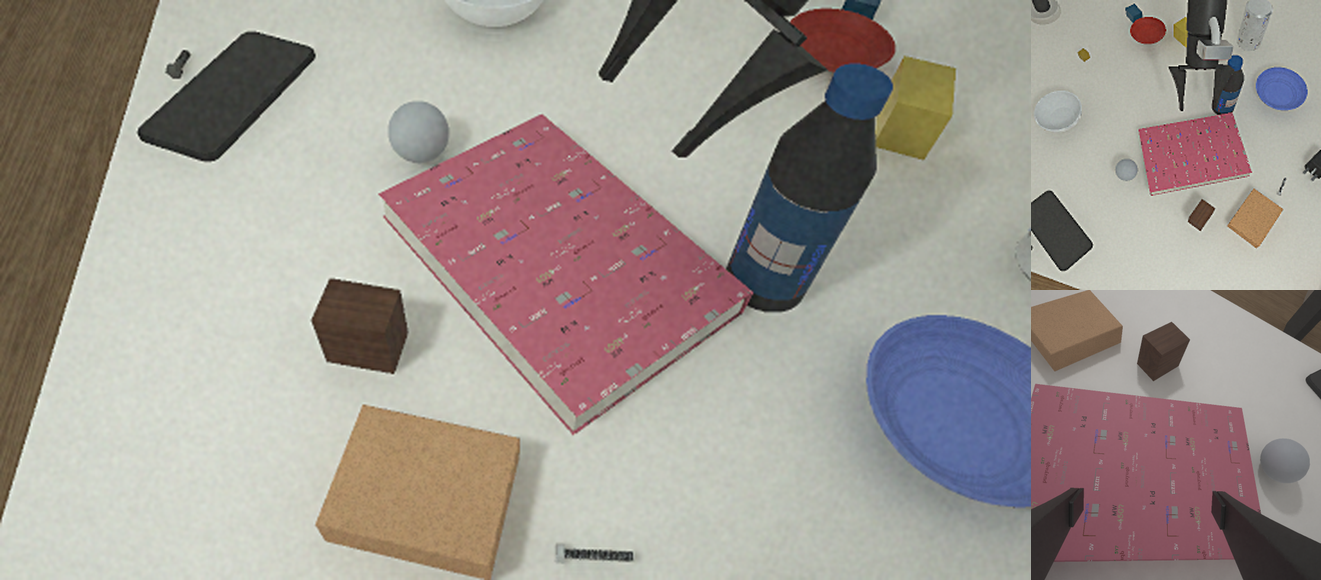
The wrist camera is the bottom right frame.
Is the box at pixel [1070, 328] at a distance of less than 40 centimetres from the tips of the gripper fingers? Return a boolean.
true
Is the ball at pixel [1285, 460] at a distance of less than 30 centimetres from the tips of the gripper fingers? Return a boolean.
true
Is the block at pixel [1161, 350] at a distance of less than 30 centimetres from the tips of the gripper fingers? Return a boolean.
true
